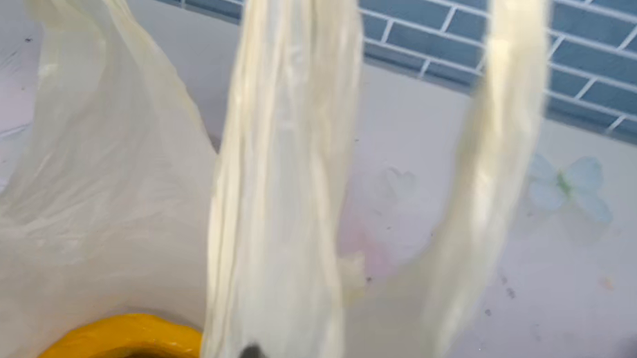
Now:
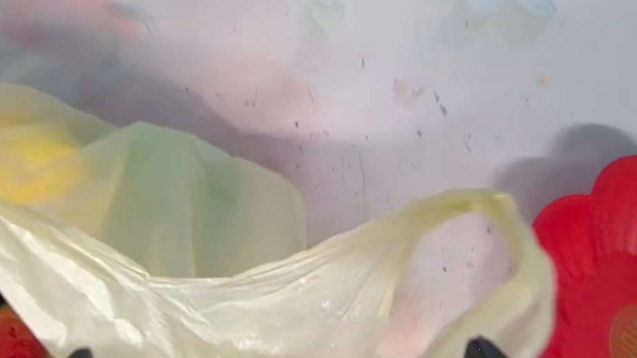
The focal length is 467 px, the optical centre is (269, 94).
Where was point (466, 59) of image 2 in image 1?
[531, 248]
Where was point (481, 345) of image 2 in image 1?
on the gripper
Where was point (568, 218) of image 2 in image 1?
out of view
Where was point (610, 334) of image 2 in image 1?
out of view
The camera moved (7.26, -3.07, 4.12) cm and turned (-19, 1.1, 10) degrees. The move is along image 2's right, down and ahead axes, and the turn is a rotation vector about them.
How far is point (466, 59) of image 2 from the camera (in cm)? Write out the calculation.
Same point in image 1: (531, 248)
Lens distortion: small, but non-square pixels can throw off triangulation
Estimated depth ≈ 44.1 cm
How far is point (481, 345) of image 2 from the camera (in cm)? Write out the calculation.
Same point in image 1: it moves with the camera, so can't triangulate
Estimated depth ≈ 8.9 cm
